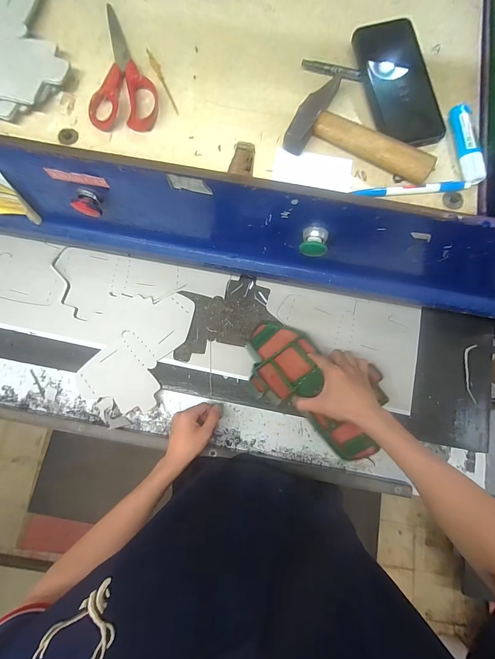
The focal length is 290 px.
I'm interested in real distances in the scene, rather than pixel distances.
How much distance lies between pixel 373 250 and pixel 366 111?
0.571 ft

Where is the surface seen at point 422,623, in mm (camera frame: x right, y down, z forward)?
(144, 242, 239)

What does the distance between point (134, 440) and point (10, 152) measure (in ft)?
1.65

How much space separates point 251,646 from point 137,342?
53.0 centimetres

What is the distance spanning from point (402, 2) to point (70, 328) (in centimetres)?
76.9

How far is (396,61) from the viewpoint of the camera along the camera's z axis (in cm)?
35.6

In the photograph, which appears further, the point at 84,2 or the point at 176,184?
the point at 84,2

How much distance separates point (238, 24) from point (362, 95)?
0.646ft

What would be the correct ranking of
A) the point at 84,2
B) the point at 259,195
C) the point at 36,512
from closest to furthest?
the point at 259,195 < the point at 84,2 < the point at 36,512

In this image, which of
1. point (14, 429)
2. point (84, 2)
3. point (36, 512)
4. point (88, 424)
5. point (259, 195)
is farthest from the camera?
point (14, 429)

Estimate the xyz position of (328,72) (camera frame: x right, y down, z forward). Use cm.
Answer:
(10.2, -32.5, 36.8)

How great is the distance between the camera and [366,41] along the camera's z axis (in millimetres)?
362

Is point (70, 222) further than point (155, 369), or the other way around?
point (155, 369)

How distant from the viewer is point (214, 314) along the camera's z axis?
2.106 ft

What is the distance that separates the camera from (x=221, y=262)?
1.748 feet

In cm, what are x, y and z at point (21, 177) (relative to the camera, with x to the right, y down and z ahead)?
(-31.7, -21.4, 40.8)

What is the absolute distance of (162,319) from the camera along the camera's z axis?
62.9cm

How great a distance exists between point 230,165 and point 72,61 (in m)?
0.25

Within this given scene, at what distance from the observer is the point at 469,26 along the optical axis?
39.1 centimetres

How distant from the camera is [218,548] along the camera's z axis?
0.27m

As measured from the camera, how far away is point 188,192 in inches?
14.60

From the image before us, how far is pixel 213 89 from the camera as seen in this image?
37.3 centimetres
